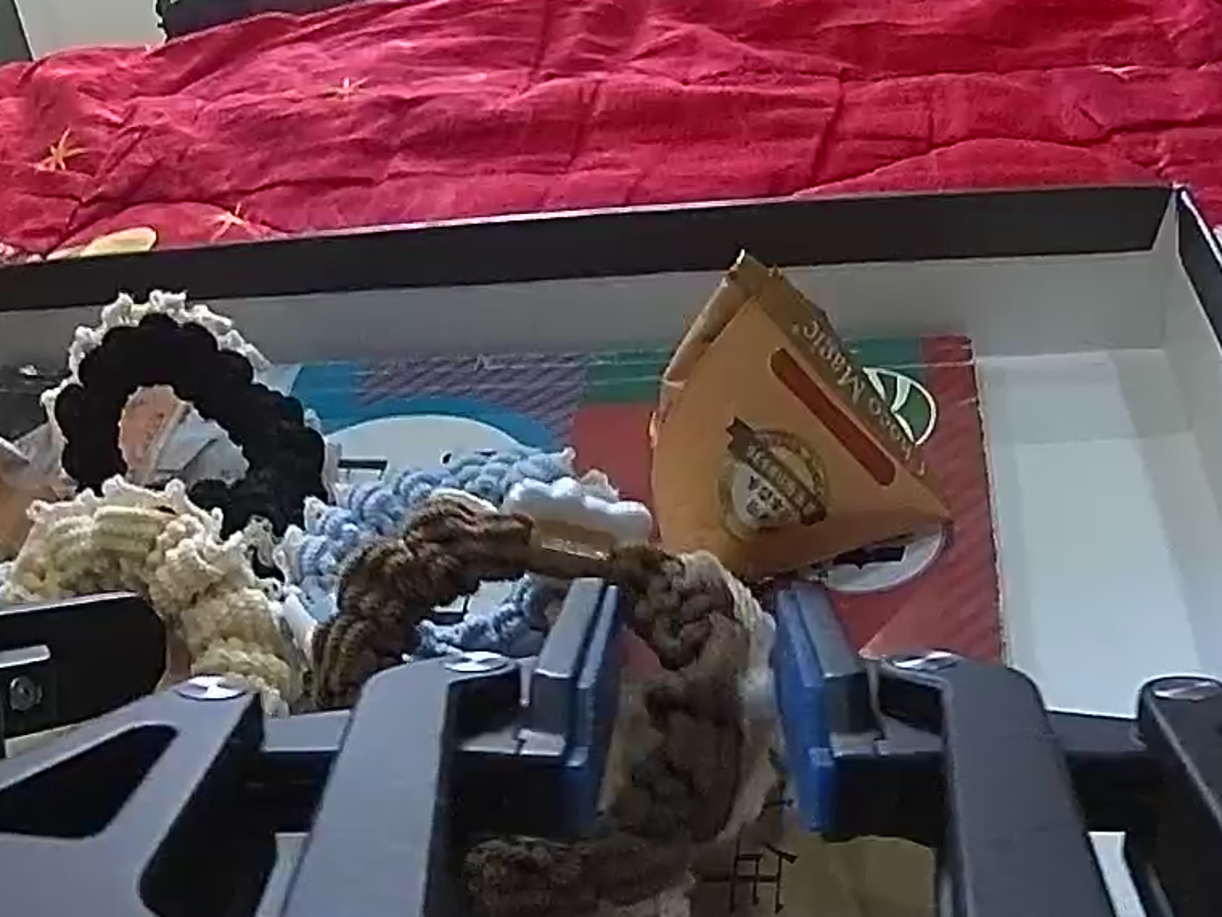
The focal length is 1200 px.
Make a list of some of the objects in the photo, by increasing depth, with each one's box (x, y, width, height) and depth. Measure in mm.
brown triangular packet: [651, 256, 298, 323], 192 mm
black hair scrunchie: [51, 312, 275, 221], 234 mm

